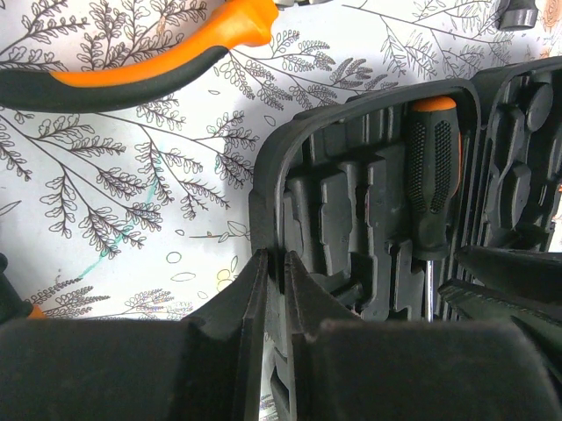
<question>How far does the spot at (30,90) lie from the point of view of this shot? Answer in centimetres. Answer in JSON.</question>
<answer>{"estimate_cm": 9.4}</answer>
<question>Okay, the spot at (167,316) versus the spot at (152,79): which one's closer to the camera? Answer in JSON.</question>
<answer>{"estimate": "spot at (152,79)"}</answer>
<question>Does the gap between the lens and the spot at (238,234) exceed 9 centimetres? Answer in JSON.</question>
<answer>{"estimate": true}</answer>
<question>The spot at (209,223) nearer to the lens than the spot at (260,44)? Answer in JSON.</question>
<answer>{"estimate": false}</answer>
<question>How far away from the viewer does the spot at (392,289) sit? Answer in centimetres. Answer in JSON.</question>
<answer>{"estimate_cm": 20.9}</answer>
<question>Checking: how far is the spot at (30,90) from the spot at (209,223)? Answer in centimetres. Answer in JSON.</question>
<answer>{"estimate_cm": 8.0}</answer>
